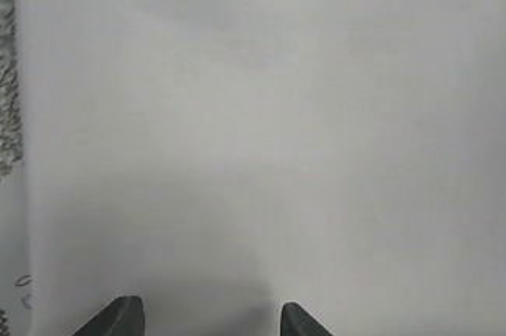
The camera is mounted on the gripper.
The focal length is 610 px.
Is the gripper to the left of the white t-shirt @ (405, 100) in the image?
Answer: Yes
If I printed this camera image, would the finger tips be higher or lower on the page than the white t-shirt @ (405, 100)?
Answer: Lower
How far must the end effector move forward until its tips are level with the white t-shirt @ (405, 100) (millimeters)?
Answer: About 61 mm
